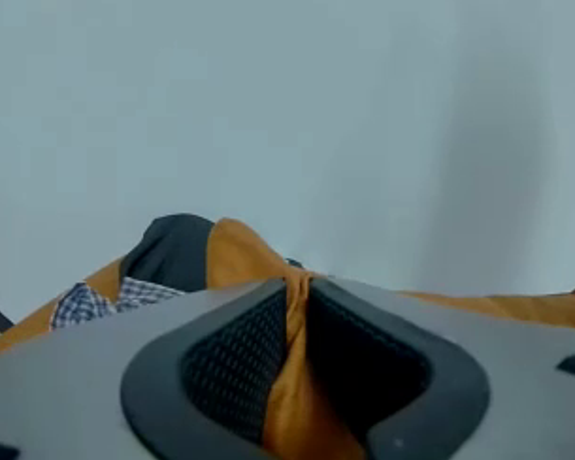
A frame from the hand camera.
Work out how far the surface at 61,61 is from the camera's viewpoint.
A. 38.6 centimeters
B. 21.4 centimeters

A.

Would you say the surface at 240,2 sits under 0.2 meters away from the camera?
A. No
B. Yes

A.

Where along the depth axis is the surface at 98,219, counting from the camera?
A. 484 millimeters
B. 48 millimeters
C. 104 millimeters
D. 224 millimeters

A.

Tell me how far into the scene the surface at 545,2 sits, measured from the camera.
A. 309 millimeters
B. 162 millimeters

A.

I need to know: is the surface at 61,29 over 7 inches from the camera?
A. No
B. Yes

B.

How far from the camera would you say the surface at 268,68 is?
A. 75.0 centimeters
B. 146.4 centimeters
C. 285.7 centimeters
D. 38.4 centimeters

D.

